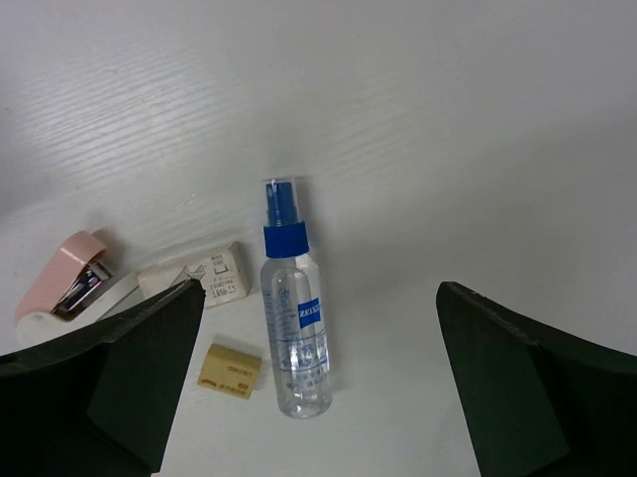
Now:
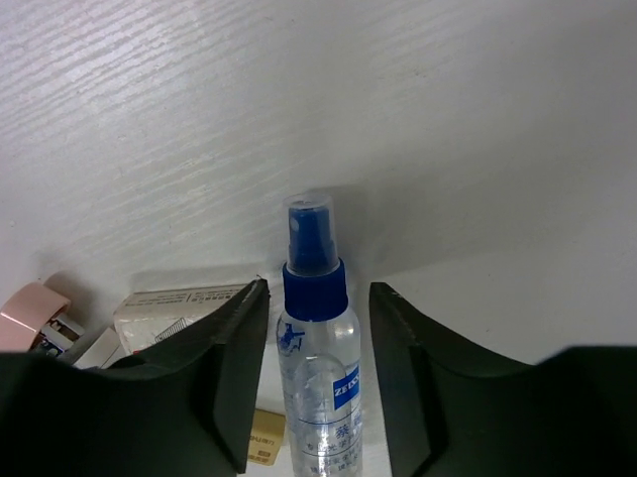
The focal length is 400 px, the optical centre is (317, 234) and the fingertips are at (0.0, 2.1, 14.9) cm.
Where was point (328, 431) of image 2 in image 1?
[297, 347]
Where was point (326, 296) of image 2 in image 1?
[293, 239]
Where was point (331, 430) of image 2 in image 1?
[299, 346]
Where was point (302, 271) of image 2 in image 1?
[276, 223]
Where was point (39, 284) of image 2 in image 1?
[88, 233]
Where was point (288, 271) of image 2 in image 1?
[266, 226]
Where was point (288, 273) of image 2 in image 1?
[267, 227]
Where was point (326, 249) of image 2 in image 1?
[292, 211]
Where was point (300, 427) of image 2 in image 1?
[277, 346]
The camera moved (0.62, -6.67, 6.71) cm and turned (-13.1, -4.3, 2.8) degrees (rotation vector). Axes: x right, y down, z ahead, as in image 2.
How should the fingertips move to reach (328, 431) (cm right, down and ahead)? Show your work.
In image 1: (297, 347)
Lens distortion: small
With the camera's turn undone = (297, 347) rotated by (13.1, 4.3, -2.8) degrees = (330, 253)
Parallax in y = 253 - 431 = -178 px
Pixels from centre = 253 - 234 = 19 px
Depth = (focal length * move down - pixels from centre * move ahead) / parallax = (400 * (-6.67) - 19 * 6.71) / (-178) = (-2668 - 127.49) / (-178) = -2795.49 / (-178) = 15.7 cm
Right of the camera = (x - centre x) * depth / focal length = (328 - 317) * 15.7 / 400 = 0.4 cm
Down from the camera = (y - centre y) * depth / focal length = (431 - 234) * 15.7 / 400 = 7.7 cm
From the fingertips = (right, down, depth) - fingertips = (0.4, 7.7, 15.7) - (0.0, 2.1, 14.9) = (0.4, 5.6, 0.8) cm
If I closed now, would that point be between the fingertips? no
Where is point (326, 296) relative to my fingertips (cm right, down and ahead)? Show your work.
In image 1: (293, 239)
Lens distortion: small
With the camera's turn undone = (293, 239) rotated by (13.1, 4.3, -2.8) degrees = (321, 147)
Parallax in y = 147 - 296 = -149 px
Pixels from centre = 147 - 234 = -87 px
Depth = (focal length * move down - pixels from centre * move ahead) / parallax = (400 * (-6.67) - (-87) * 6.71) / (-149) = (-2668 - (-583.77)) / (-149) = -2084.23 / (-149) = 14.0 cm
Right of the camera = (x - centre x) * depth / focal length = (326 - 317) * 14.0 / 400 = 0.3 cm
Down from the camera = (y - centre y) * depth / focal length = (296 - 234) * 14.0 / 400 = 2.2 cm
From the fingertips = (right, down, depth) - fingertips = (0.3, 2.2, 14.0) - (0.0, 2.1, 14.9) = (0.3, 0.1, -0.9) cm
If I closed now, would that point be between the fingertips? yes
